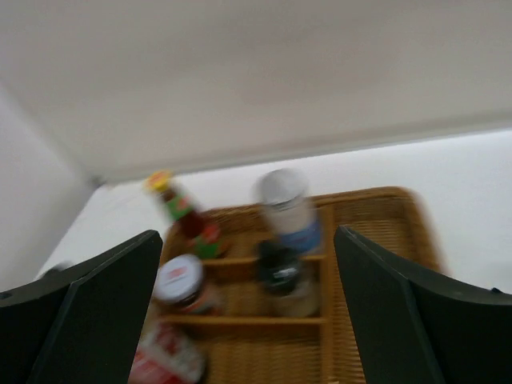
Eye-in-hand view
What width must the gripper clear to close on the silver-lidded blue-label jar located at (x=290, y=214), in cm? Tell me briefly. 6.0 centimeters, roughly.
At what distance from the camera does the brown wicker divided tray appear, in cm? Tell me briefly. About 40.7 centimeters from the camera.
